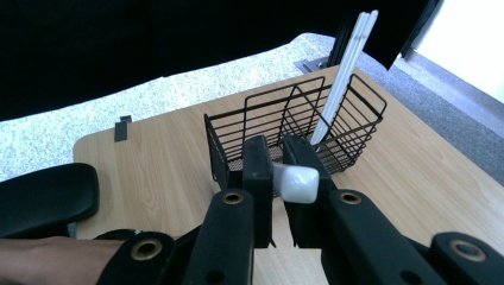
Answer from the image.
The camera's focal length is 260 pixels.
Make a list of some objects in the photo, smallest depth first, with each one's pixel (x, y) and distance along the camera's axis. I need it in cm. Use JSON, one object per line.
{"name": "black chair", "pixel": [42, 203], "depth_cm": 33.0}
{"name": "white stick", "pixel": [334, 96], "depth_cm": 33.8}
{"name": "black clamp", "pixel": [120, 134], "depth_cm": 44.7}
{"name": "black wire basket", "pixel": [294, 109], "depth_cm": 49.6}

